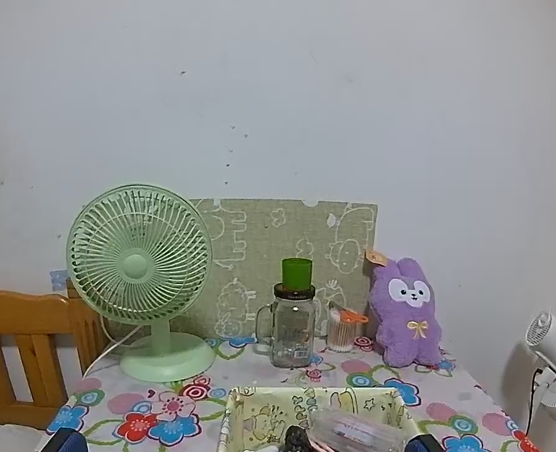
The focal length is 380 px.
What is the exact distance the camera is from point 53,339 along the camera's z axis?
0.709m

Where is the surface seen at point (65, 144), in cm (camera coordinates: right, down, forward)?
(-42.1, -19.1, 68.2)

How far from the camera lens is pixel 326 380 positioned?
1.943 ft

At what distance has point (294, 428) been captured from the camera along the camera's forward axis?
349mm

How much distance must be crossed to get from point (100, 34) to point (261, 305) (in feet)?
2.200

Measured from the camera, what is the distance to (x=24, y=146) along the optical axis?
0.670 m

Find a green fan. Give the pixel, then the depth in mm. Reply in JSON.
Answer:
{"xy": [139, 286], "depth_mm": 504}

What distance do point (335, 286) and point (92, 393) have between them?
1.683ft

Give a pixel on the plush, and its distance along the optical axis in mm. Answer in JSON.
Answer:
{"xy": [406, 312], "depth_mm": 669}

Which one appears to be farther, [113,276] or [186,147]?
[186,147]

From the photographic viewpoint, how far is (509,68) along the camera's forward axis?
75.4 centimetres

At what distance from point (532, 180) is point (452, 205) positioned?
0.263 meters

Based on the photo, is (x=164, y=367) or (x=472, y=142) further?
(x=472, y=142)

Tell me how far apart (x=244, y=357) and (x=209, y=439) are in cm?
24.7

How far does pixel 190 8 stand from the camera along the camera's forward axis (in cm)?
67.4

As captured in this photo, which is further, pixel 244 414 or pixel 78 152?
pixel 78 152

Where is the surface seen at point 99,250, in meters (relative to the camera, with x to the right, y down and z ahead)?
(-0.250, 0.025, 0.494)

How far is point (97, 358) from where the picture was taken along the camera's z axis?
0.694 m

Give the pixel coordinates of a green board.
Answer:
[282, 249]

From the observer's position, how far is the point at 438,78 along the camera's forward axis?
0.744 metres

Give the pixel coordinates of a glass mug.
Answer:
(291, 326)
